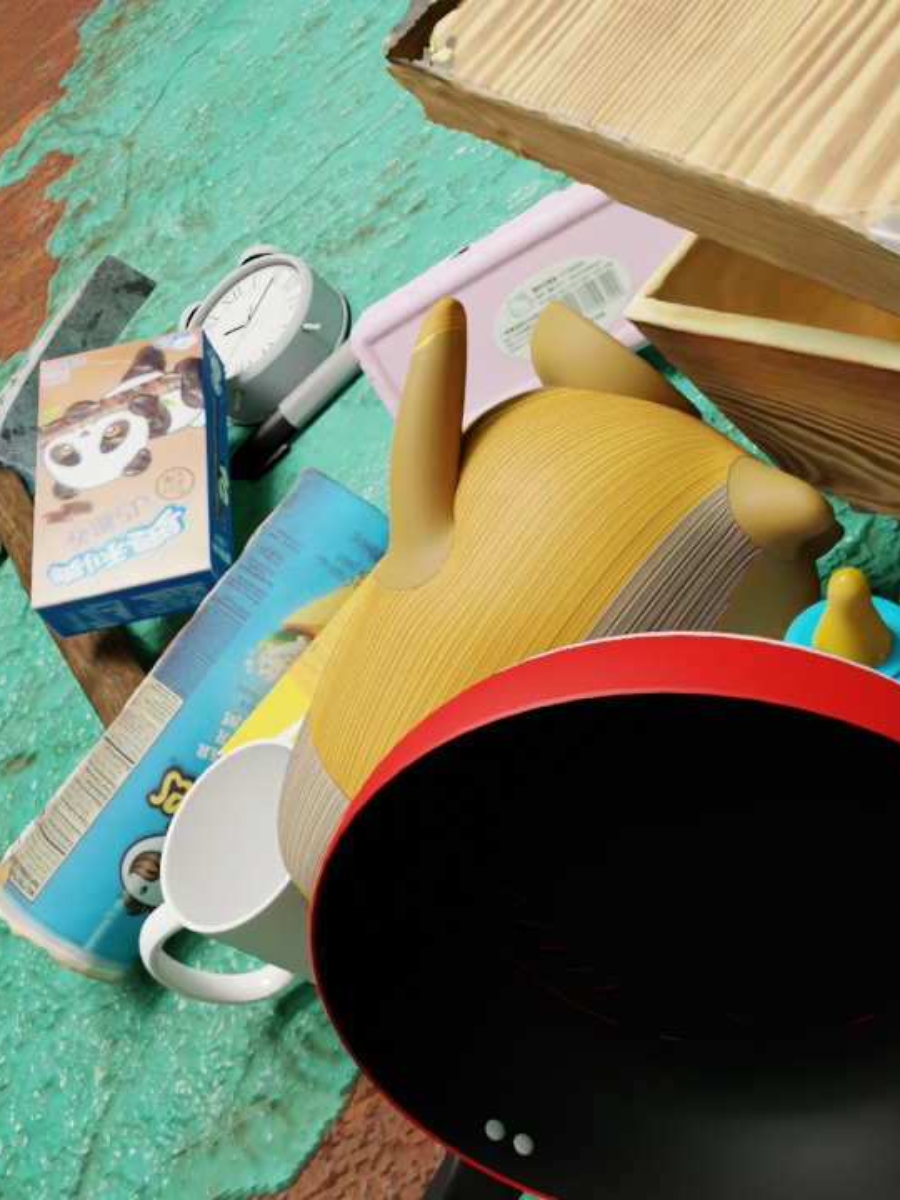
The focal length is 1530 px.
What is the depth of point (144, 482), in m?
0.735
